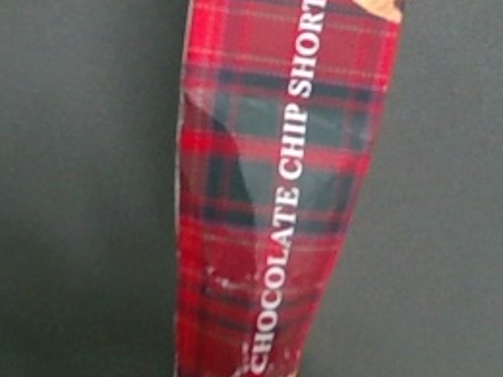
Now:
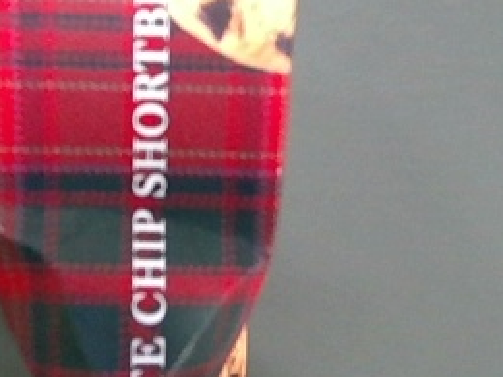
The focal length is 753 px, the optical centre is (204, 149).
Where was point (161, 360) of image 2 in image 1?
moved
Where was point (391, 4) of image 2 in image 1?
out of view
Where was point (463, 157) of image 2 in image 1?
out of view
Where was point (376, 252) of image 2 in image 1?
out of view
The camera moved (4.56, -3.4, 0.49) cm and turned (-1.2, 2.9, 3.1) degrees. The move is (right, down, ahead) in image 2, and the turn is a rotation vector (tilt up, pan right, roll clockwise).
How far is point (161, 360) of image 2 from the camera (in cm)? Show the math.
Same point in image 1: it moved, so can't triangulate
Estimated depth ≈ 9.8 cm
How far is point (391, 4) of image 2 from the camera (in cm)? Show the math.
Same point in image 1: out of view, so can't triangulate
Estimated depth ≈ 23.0 cm
